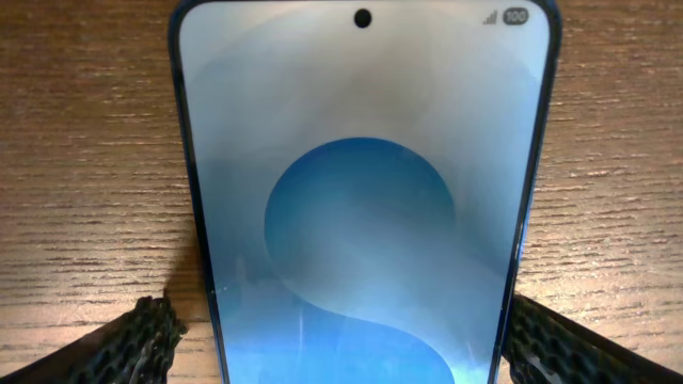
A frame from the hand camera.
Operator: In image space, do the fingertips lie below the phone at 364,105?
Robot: yes
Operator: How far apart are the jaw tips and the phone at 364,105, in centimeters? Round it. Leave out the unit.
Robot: 6
